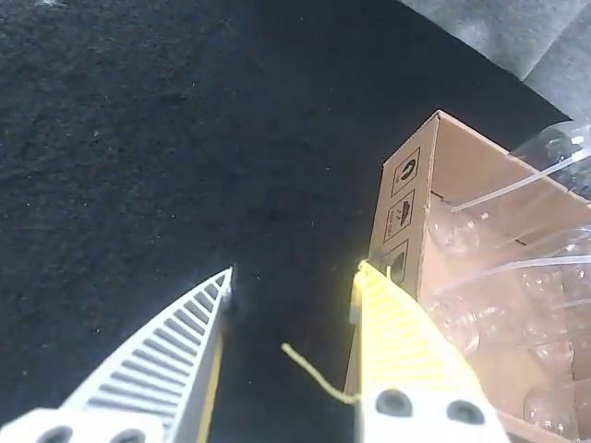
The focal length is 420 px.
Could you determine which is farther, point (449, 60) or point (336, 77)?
point (449, 60)

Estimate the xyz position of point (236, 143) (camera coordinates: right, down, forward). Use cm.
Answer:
(-2.7, -4.0, 23.1)

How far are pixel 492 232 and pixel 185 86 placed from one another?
0.704 ft

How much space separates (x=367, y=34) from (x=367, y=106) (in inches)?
3.16

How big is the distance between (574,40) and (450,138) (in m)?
0.225

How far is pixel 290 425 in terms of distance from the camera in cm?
17.4

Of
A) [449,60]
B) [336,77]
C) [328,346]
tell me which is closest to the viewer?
[328,346]

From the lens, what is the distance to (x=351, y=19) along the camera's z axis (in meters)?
0.335

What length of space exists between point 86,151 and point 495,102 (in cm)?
32.9

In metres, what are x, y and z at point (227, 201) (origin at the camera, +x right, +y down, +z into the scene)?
(-0.030, -0.007, 0.211)

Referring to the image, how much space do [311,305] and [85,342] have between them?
0.323 ft

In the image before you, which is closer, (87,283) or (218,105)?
(87,283)

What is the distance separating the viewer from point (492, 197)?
26.1 cm

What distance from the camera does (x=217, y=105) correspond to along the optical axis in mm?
239

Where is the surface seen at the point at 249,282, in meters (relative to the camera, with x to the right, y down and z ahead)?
(-0.017, 0.032, 0.196)

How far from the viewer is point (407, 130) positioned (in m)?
0.297

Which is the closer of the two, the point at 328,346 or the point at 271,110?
the point at 328,346

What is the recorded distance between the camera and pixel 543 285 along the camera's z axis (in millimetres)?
272

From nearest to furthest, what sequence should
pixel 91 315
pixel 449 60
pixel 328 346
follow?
pixel 91 315 → pixel 328 346 → pixel 449 60

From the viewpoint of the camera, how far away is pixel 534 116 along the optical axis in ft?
1.250

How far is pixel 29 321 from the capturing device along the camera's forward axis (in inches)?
6.08

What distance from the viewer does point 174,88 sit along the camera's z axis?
233 mm

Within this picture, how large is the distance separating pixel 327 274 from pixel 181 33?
169 mm
